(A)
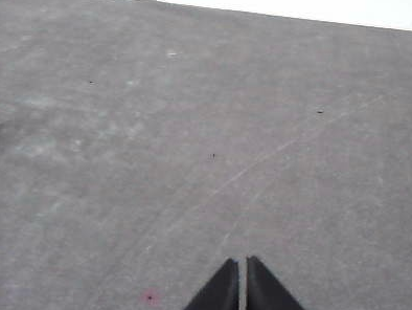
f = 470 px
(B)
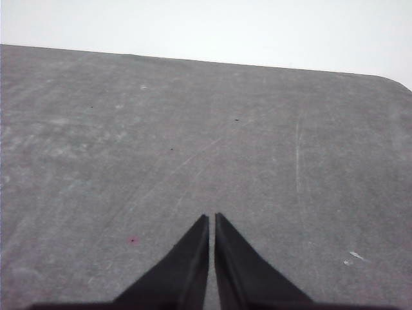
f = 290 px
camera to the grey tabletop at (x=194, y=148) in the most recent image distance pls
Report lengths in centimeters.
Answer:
37.9
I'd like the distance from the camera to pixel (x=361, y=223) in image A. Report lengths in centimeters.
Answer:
31.3
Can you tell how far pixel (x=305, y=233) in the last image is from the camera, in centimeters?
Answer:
27.2
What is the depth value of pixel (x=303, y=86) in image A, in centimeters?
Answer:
49.6
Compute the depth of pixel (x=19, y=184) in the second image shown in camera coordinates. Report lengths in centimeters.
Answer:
30.0
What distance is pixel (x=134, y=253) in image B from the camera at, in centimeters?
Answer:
24.1
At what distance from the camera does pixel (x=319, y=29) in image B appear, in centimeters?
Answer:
63.9
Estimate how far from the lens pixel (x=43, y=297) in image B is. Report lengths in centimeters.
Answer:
20.5
